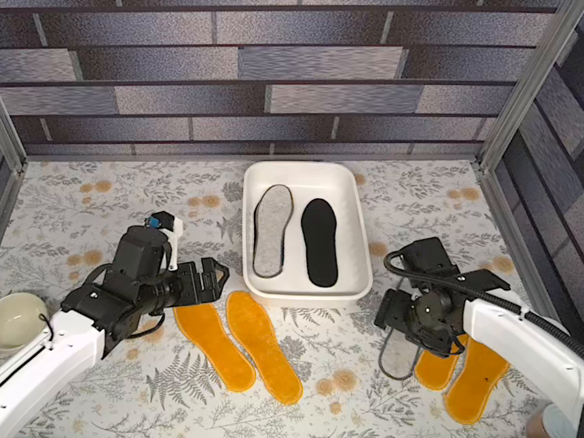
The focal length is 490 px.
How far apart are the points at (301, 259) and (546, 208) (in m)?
0.537
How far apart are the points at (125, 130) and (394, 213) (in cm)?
67.4
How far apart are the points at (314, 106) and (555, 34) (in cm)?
49.5
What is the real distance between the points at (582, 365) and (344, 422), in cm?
44.5
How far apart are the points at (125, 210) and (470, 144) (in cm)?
87.6
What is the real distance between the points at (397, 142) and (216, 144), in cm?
45.5
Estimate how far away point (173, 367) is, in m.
0.904
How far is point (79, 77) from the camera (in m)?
1.094
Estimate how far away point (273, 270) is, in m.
1.007
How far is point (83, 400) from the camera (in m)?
0.865
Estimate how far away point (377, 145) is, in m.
1.261
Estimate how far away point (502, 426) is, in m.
0.836
